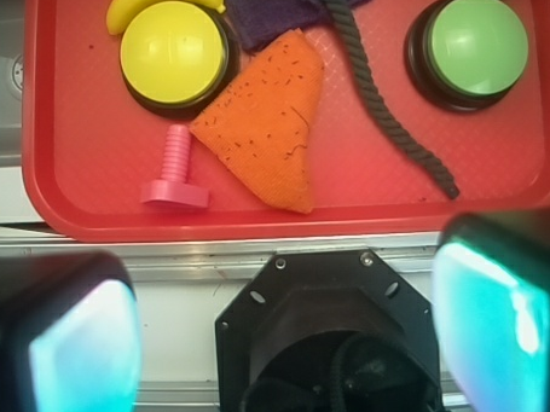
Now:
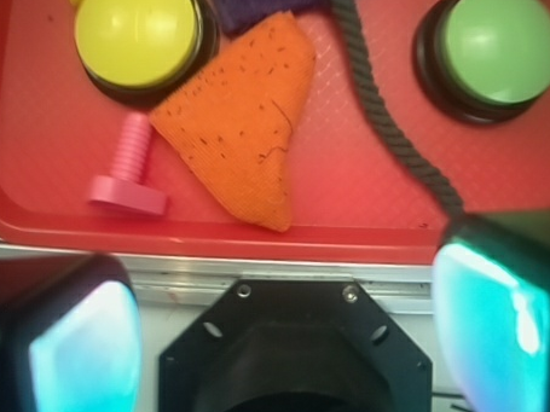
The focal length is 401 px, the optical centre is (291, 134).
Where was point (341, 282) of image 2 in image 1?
[358, 250]
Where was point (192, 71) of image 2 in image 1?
[222, 86]
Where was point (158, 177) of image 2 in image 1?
[199, 176]
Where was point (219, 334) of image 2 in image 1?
[263, 300]
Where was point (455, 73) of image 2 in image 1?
[441, 71]
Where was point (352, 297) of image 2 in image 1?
[368, 262]
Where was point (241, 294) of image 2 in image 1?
[278, 266]
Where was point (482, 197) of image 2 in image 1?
[470, 172]
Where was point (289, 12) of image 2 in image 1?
[298, 29]
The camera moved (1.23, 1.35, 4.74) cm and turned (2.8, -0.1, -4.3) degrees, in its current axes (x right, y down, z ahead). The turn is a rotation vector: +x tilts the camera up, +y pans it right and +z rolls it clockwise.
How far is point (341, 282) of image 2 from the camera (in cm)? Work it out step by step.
Same point in image 1: (358, 250)
Lens distortion: small
Corrected for the turn = (358, 250) rotated by (-2.8, 0.1, 4.3) degrees = (350, 276)
Shift in x = 350 - 341 = 9 px, too small to triangulate
Depth ≈ 22.9 cm
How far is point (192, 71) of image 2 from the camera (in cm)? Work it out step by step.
Same point in image 1: (222, 86)
Lens distortion: small
Corrected for the turn = (222, 86) rotated by (-2.8, 0.1, 4.3) degrees = (226, 101)
Shift in x = 226 - 192 = 34 px
Pixels from centre = 226 - 291 = -65 px
Depth = (focal length × move right - pixels from centre × move ahead) / shift = (401 × 1.23 - (-65) × 4.74) / 34 = (493.23 - (-308.1)) / 34 = 801.33 / 34 = 23.6 cm
